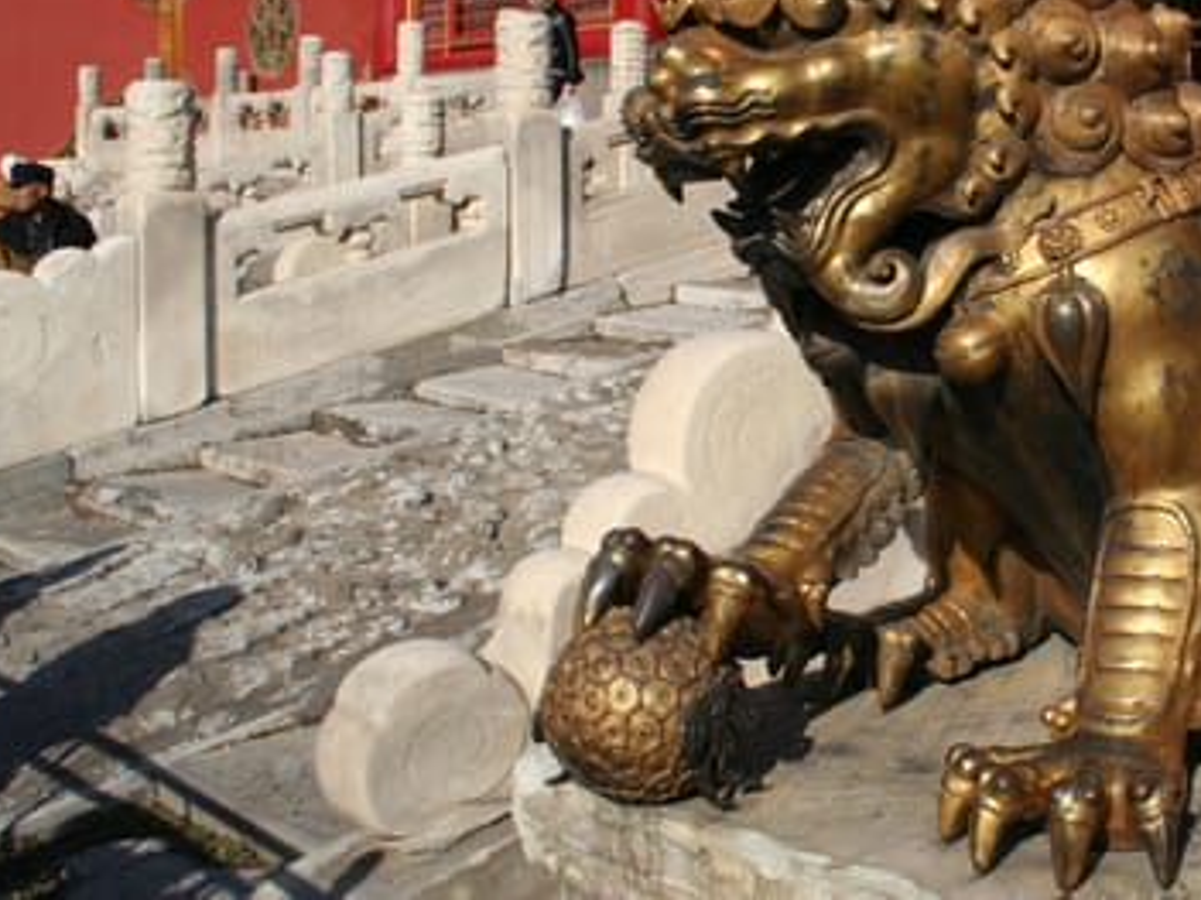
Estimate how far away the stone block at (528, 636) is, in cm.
331.2
